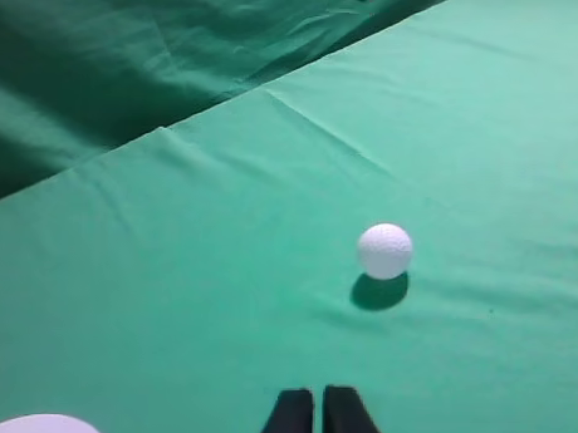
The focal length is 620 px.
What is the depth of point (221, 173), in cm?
61.2
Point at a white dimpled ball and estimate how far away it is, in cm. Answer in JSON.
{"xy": [386, 244], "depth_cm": 42.1}
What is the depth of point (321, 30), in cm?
79.3
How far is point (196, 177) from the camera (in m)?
0.618
